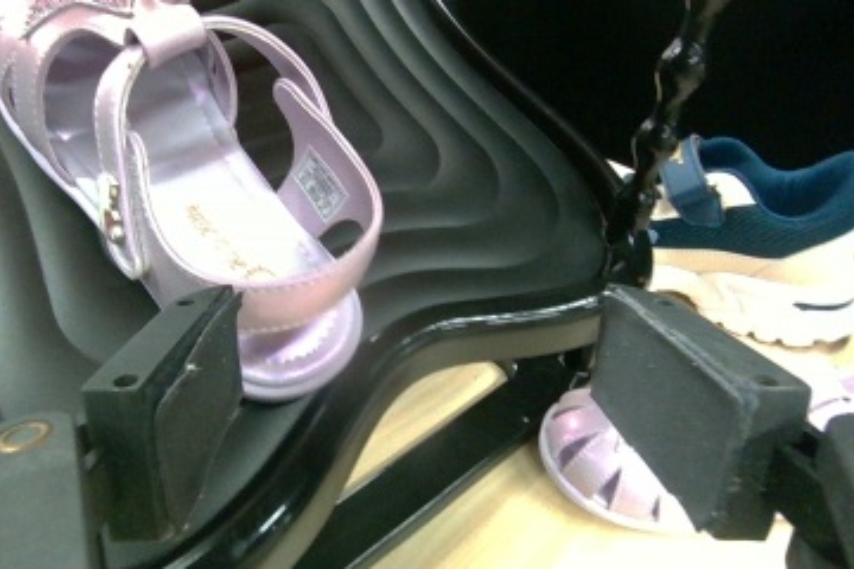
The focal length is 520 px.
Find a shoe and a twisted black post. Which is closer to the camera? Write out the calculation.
Shoe: pixel (110, 74), depth ≈ 11.4 cm
Twisted black post: pixel (679, 72), depth ≈ 18.7 cm
Depths: 11.4 < 18.7
Answer: shoe
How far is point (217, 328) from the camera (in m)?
0.09
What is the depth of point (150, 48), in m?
0.11
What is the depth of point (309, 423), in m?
0.14
